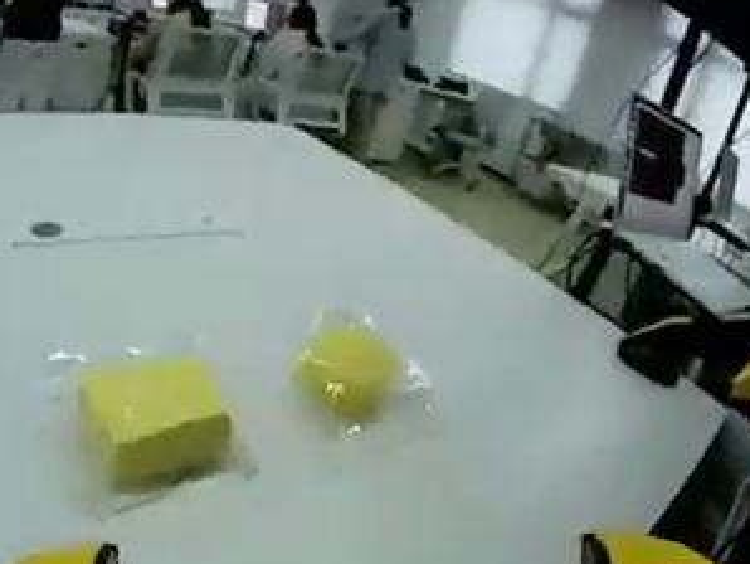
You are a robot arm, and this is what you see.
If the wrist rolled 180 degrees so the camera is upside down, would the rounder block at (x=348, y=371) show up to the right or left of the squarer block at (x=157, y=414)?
left
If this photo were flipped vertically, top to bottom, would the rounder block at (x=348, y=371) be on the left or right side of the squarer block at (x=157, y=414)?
right
